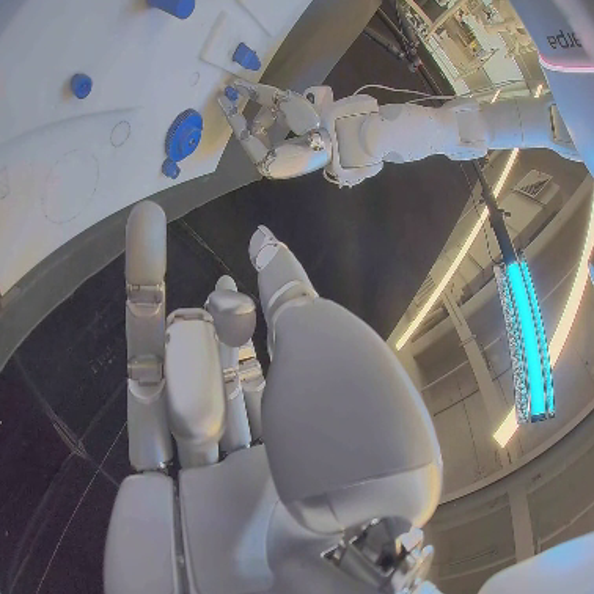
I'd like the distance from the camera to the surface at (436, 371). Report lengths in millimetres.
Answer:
Maybe 2352 millimetres.
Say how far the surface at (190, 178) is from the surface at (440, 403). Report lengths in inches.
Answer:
Around 114.8 inches, point to point.
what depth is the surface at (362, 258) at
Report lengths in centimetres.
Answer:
Close to 114.6 centimetres.
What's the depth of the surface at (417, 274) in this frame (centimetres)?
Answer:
120.1 centimetres or so.
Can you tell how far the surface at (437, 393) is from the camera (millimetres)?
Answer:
It's 2224 millimetres away.
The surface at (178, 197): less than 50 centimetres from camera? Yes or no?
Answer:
Yes
